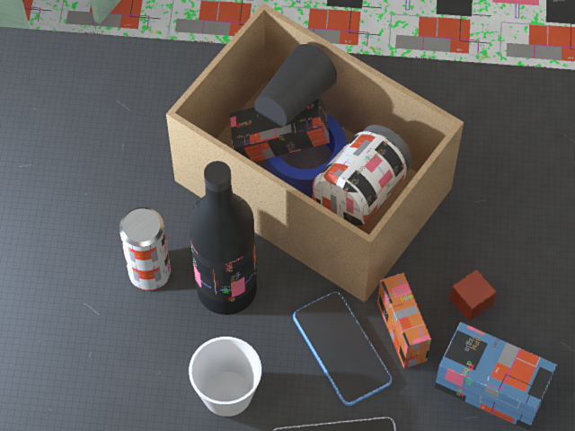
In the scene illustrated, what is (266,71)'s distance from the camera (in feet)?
7.103

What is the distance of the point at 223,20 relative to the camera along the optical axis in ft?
10.459

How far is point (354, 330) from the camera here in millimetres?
2012

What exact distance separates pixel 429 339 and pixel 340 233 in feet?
0.546

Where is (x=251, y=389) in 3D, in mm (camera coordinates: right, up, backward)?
(-44, -211, -1967)

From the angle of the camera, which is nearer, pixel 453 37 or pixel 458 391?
pixel 458 391

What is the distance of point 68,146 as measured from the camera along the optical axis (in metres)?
2.142

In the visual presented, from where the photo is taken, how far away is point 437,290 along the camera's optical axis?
80.55 inches

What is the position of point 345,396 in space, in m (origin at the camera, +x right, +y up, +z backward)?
(0.070, -0.220, -1.972)

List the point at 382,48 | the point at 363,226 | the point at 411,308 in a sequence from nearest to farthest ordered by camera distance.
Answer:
1. the point at 411,308
2. the point at 363,226
3. the point at 382,48

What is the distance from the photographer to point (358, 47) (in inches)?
124.36

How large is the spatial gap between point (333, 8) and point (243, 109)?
1079mm

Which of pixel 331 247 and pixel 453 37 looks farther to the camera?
pixel 453 37

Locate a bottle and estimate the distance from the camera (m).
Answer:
(223, 244), 1.861 m

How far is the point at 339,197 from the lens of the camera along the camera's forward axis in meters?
1.951

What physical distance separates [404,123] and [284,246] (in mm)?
218

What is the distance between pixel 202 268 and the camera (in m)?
1.929

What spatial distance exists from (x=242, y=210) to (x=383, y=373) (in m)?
0.292

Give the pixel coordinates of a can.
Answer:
(145, 248)
